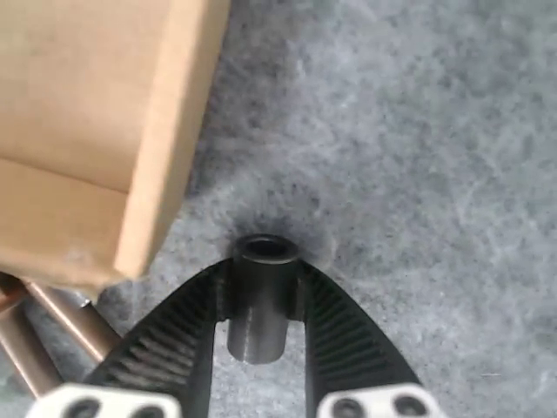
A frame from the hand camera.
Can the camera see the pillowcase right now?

No.

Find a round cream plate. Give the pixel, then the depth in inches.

I'd need a view that shows the round cream plate, and this one doesn't.

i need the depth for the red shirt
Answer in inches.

I can't find the red shirt in this picture.

